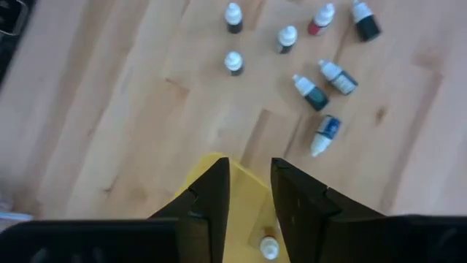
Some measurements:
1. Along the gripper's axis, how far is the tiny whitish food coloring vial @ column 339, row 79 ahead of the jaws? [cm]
16.4 centimeters
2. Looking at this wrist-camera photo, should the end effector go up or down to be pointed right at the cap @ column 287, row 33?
up
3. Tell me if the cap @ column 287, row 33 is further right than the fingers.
yes
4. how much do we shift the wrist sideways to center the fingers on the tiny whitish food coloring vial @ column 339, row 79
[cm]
right 10.6 centimeters
